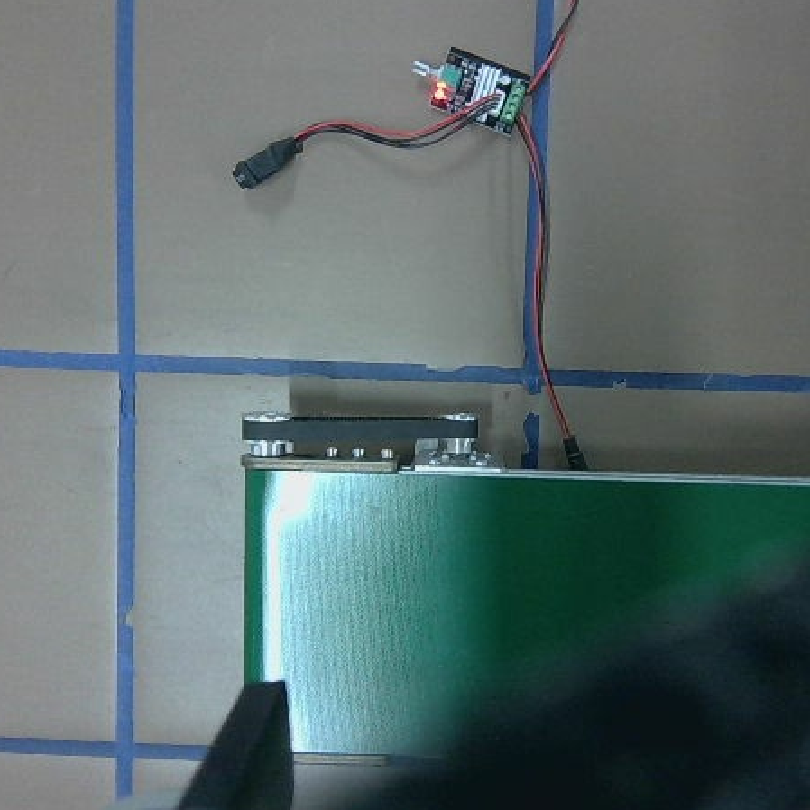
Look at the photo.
Give the end-effector-frame move to the circuit board seen at (469, 78), all three parts.
1. left 1.6 cm / down 20.1 cm / forward 34.1 cm
2. left 1.6 cm / up 20.1 cm / forward 34.1 cm
2
